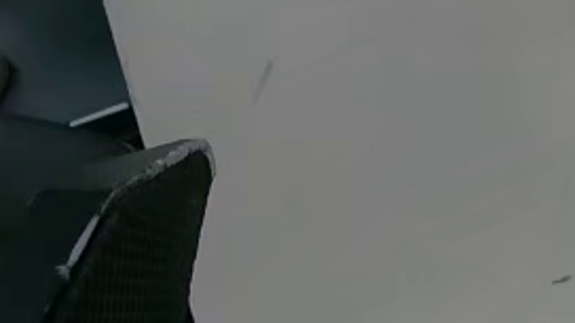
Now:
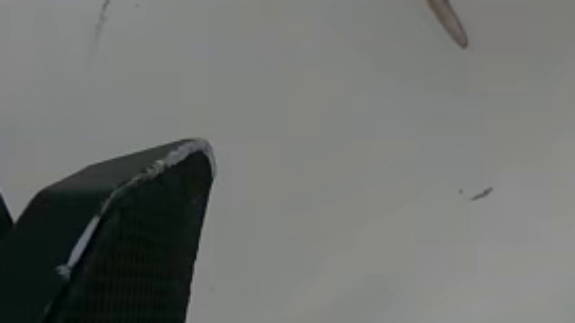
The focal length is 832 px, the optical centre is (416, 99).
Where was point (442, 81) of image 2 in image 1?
[541, 178]
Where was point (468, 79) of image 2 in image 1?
[563, 179]
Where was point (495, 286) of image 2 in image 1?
out of view
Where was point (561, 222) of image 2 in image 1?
out of view
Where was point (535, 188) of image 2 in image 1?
out of view
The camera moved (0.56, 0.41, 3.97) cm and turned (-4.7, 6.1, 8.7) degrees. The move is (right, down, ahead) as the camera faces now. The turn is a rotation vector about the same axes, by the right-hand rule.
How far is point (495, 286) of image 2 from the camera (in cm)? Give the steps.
Same point in image 1: out of view, so can't triangulate
Depth by eye ~ 19.6 cm
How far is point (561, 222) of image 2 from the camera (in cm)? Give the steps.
Same point in image 1: out of view, so can't triangulate
Depth by eye ~ 20.3 cm
